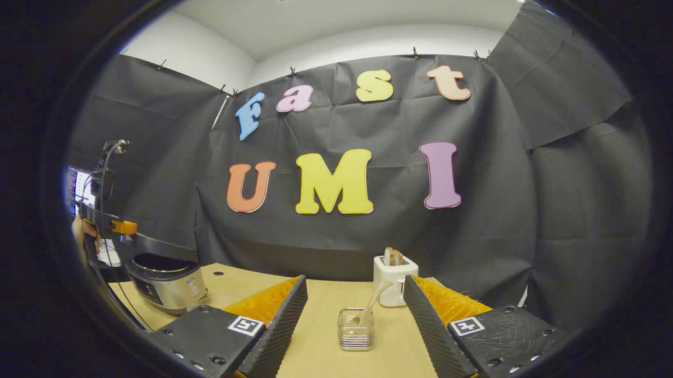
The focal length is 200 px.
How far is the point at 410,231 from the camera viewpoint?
2.487 feet

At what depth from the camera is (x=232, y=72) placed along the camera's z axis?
1769mm

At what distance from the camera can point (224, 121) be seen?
1297 mm

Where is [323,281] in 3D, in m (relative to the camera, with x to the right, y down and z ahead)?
(-0.064, 0.461, 0.812)

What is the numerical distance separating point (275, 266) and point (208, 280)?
36.1 centimetres

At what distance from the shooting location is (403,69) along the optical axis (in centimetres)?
89.7

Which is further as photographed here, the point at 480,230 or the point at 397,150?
the point at 397,150

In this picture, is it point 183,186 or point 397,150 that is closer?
point 397,150

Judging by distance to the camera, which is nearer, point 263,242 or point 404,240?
point 404,240

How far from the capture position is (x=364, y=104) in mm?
937

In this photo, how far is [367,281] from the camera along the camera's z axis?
0.778m

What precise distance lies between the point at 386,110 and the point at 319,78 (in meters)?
0.537

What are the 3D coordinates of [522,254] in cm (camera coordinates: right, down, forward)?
(78.2, 29.5, 53.8)

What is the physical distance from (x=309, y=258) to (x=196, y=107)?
1512mm

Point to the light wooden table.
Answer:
[330, 370]

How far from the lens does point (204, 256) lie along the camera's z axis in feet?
3.419

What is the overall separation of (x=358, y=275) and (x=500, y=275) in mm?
638

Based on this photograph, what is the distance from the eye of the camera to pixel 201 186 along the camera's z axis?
3.862ft
